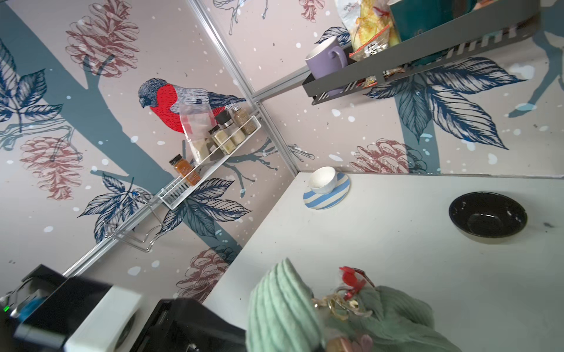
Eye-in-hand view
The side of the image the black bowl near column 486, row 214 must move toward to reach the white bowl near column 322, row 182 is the left.
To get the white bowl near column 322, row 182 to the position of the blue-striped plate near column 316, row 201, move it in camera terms 3 cm left, 7 cm down and 2 cm back.
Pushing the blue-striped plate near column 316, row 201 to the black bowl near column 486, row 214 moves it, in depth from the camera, closer
